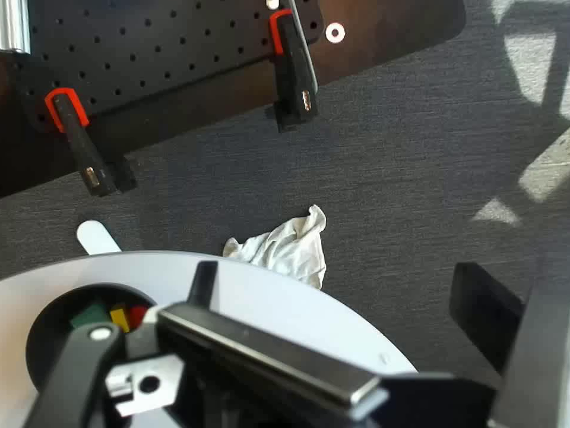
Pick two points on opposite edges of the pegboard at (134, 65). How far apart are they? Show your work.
Actual size ≈ 22.2 cm
Edges: (9, 65), (245, 65)
Size in the image = 245 − 9 = 236 px
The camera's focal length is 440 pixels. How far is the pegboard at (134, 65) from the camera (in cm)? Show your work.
Depth = focal length × actual size ÷ size in the image = 440 × 22.2 ÷ 236 = 41.4 cm
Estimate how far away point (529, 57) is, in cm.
128.6
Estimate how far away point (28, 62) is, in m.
0.409
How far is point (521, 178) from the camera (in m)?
1.345
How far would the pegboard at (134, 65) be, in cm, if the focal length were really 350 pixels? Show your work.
Depth = focal length × actual size ÷ size in the image = 350 × 22.2 ÷ 236 = 32.9 cm
